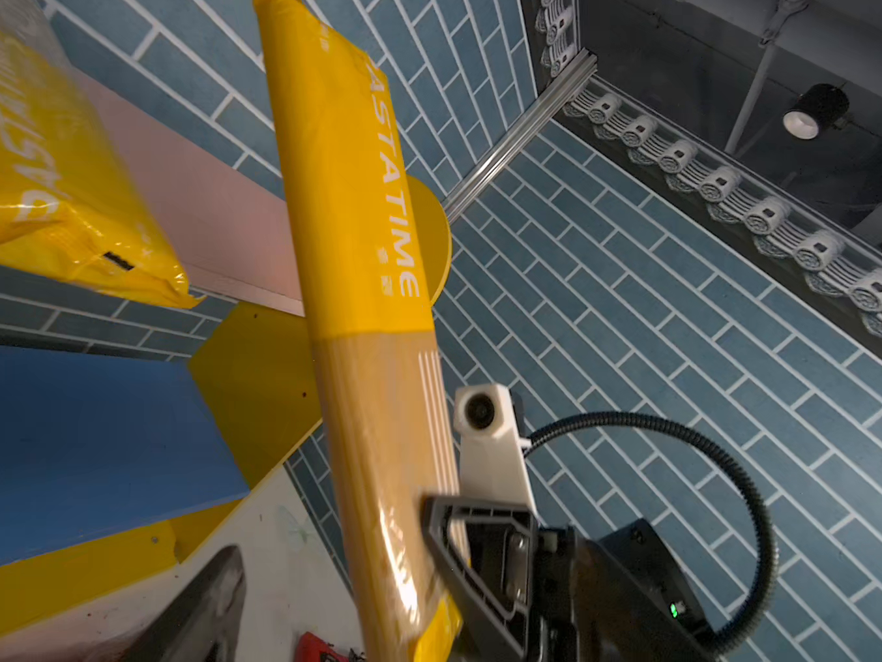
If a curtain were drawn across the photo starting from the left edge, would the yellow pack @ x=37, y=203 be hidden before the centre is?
yes
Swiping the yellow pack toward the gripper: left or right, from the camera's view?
right
